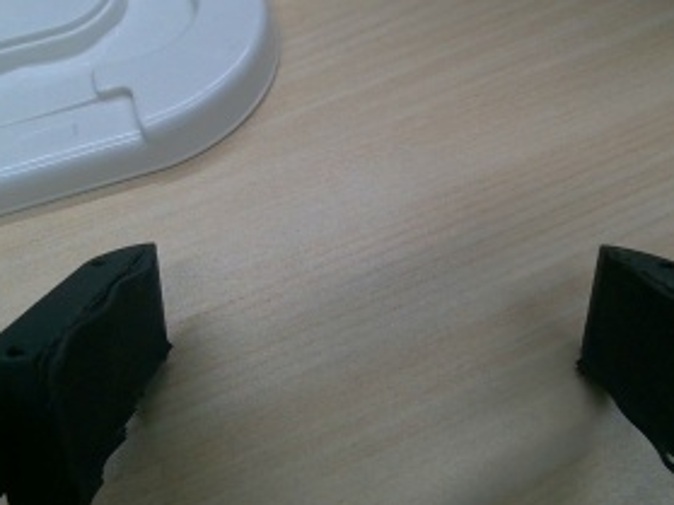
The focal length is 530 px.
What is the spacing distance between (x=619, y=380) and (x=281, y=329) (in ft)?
0.204

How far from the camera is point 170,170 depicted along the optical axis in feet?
0.409

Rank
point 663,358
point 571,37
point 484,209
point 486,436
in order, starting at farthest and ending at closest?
point 571,37
point 484,209
point 486,436
point 663,358

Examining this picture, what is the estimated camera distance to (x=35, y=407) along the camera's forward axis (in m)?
0.061

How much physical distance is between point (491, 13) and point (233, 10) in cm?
7.4

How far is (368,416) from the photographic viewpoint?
10.2 centimetres

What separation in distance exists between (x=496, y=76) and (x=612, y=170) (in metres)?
0.039

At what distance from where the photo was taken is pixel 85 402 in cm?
6.8

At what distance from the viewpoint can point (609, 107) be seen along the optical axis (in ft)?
0.447

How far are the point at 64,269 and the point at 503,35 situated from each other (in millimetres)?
129

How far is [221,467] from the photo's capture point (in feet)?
0.317

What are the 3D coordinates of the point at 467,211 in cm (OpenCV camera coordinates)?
(3.0, -1.0, 12.2)

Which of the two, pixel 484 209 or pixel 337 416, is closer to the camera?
pixel 337 416

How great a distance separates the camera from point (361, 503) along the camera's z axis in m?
0.095

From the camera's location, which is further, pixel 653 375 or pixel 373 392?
pixel 373 392

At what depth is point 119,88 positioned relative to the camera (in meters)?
0.120

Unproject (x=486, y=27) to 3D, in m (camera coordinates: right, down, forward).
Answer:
(0.042, -0.064, 0.148)
